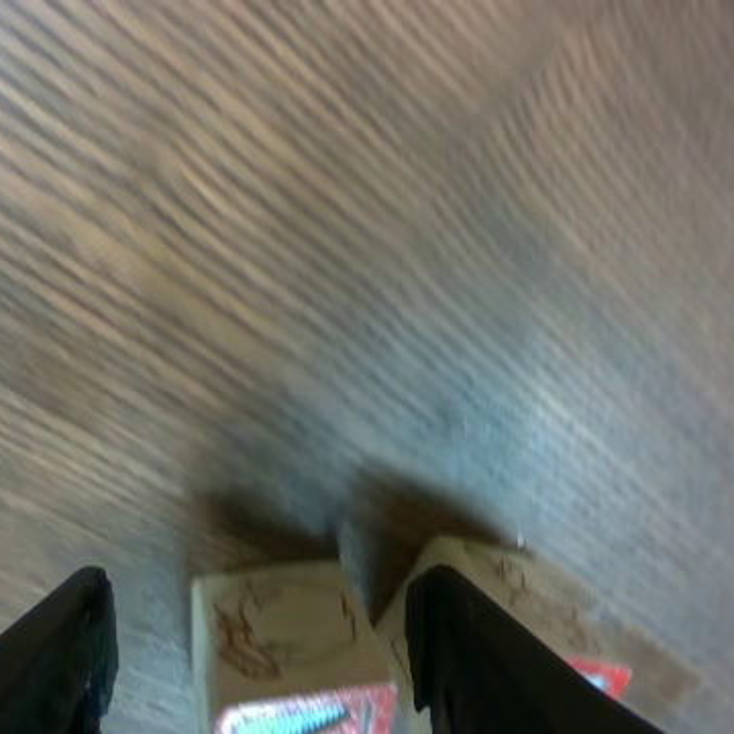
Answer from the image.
**Where do I need to move, side to side and up and down, to be pointing at the small wooden cube at pixel 292,661 in centimetres? A rough figure will do. Just the number. Positive means left and up.**
+0, -2

